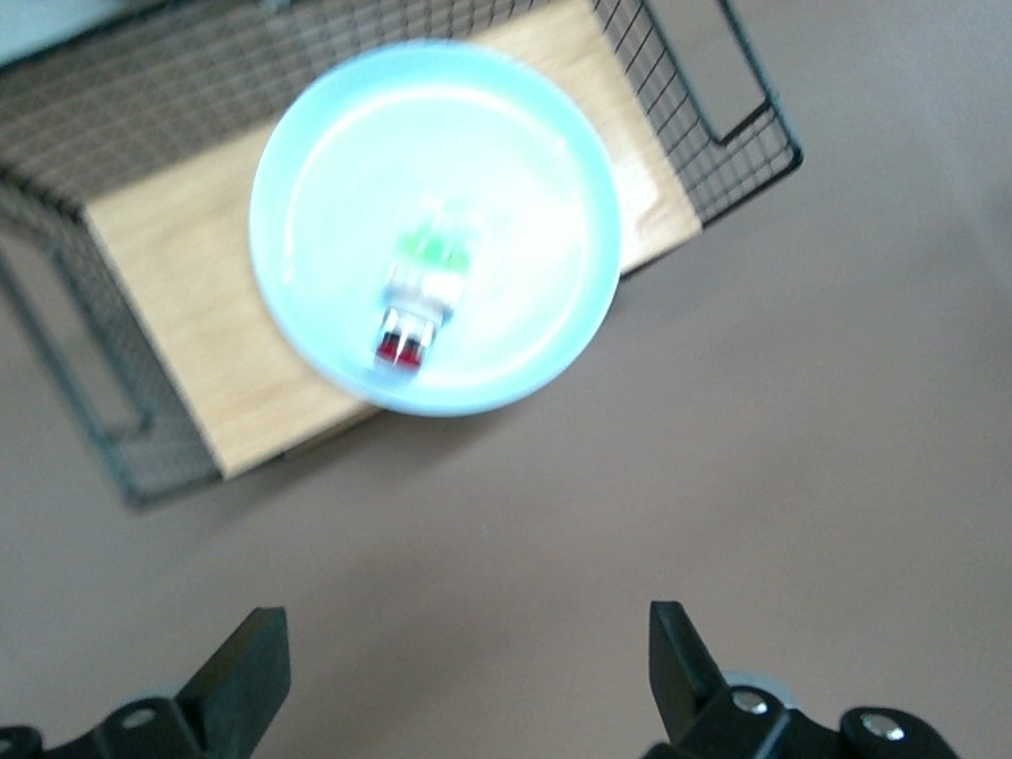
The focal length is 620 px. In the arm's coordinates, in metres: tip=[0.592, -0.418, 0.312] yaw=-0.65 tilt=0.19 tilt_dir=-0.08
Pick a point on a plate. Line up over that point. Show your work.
Plate: pixel (445, 143)
Where the gripper would land: (433, 472)
Error right in the image ≈ 0.005 m
Error up in the image ≈ 0.196 m
Image right, in the arm's axes = (cos(yaw), sin(yaw)) = (cos(-0.65), sin(-0.65)) = (0.796, -0.605)
Image up, in the arm's axes = (-sin(yaw), cos(yaw)) = (0.605, 0.796)
Move = error right × image right + error up × image up = 0.005 × (0.796, -0.605) + 0.196 × (0.605, 0.796) = (0.123, 0.153) m
Target = tip + move = (0.592, -0.418) + (0.123, 0.153) = (0.715, -0.265) m
Length of the move = √(0.123² + 0.153²) = 0.196 m
Already lined up (within 0.02 m)? 0.196 ≥ 0.02, so no
